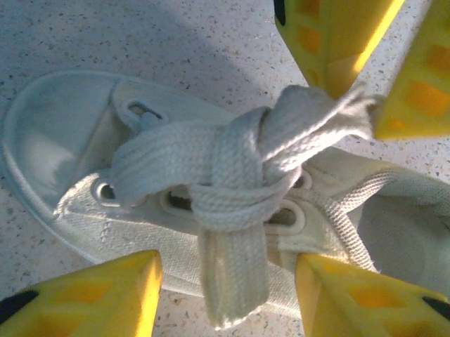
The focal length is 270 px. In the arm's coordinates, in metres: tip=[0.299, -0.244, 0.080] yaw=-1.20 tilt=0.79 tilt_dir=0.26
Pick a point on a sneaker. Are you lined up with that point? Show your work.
Sneaker: at (125, 164)
Going straight down, the gripper lands at: (228, 268)
Error right in the picture ≈ -0.032 m
Error up in the picture ≈ 0.030 m
Picture right, in the arm's axes = (cos(yaw), sin(yaw)) = (cos(-1.20), sin(-1.20)) = (0.362, -0.932)
Picture up, in the arm's axes = (-sin(yaw), cos(yaw)) = (0.932, 0.362)
Move = error right * picture right + error up * picture up = -0.032 * (0.362, -0.932) + 0.030 * (0.932, 0.362) = (0.016, 0.041) m
New position = tip + move = (0.299, -0.244) + (0.016, 0.041) = (0.315, -0.203) m
Length of the move = sqrt(0.016^2 + 0.041^2) = 0.044 m
Lined up (within 0.02 m)? 0.044 >= 0.02, so no
